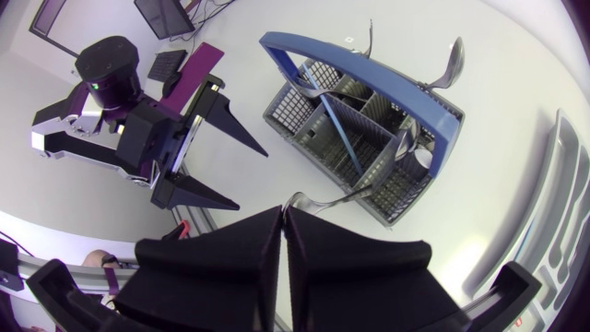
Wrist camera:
Who's closer to the camera, the spot at x=163, y=53 or the spot at x=261, y=173? Tell me briefly.
It's the spot at x=261, y=173.
For this image, determine the depth of the spot at x=123, y=195. Tell me briefly.
About 130.3 centimetres.
Quick one: depth of the spot at x=197, y=30? Tell me briefly.
85.0 centimetres.
Which one is closer up, the spot at x=372, y=145 or the spot at x=217, y=246? Tell me briefly.
The spot at x=217, y=246 is closer.
How far is the spot at x=225, y=20 located from the spot at x=261, y=173? Tell me briefly.
They're about 71.8 centimetres apart.
Compute the depth of the spot at x=225, y=20 in camera coordinates. Tell me briefly.
About 72.9 centimetres from the camera.
What distance separates the spot at x=123, y=195 from the spot at x=217, y=246? Tell me briefly.
Around 183.6 centimetres, point to point.
